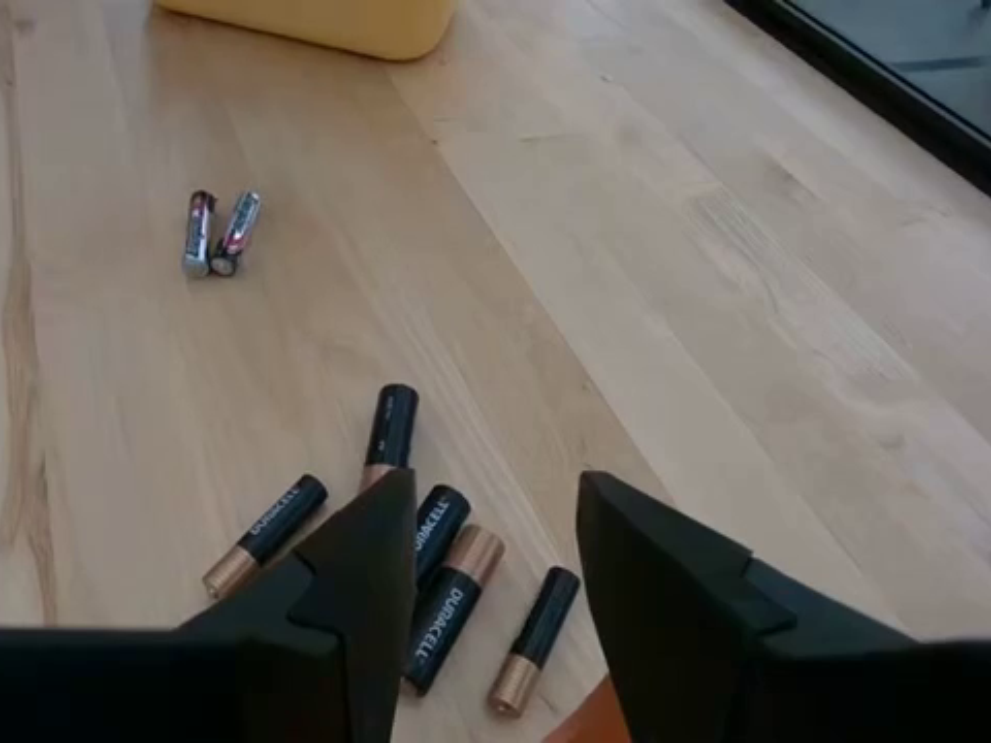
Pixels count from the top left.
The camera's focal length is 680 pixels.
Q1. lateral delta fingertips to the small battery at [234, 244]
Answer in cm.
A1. Left 9.1 cm.

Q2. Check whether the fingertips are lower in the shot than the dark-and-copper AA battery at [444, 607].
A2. No.

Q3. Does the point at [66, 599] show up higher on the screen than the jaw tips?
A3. No.

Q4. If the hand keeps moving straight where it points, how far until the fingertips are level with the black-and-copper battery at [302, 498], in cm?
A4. 7.8 cm.

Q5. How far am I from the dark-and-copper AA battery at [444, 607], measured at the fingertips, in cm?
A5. 8.6 cm.

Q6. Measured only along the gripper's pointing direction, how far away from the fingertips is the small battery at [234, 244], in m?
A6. 0.169 m.

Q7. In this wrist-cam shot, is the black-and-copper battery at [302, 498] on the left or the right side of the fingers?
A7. Left.

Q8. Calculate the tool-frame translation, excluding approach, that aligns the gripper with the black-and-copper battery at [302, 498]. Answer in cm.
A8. Left 5.1 cm, down 4.7 cm.

